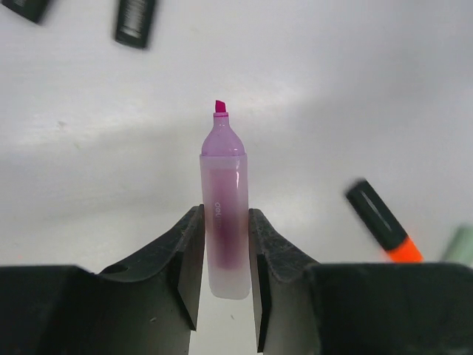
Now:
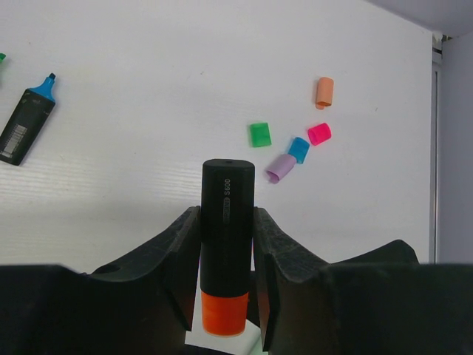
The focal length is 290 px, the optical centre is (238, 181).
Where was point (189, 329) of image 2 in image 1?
on the gripper
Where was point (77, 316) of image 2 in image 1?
on the gripper
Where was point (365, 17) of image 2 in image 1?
out of view
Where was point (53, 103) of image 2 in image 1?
out of view
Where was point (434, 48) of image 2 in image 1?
out of view
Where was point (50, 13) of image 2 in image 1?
out of view
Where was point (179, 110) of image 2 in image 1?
out of view
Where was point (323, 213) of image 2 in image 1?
out of view
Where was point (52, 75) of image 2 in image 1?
out of view
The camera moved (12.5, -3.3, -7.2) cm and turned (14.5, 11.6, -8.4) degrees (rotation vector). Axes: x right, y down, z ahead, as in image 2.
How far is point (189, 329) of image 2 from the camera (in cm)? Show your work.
Match in image 1: it moves with the camera, so can't triangulate
Estimated depth: about 10.0 cm
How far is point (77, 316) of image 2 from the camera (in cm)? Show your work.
Match in image 1: it moves with the camera, so can't triangulate
Estimated depth: about 3.8 cm
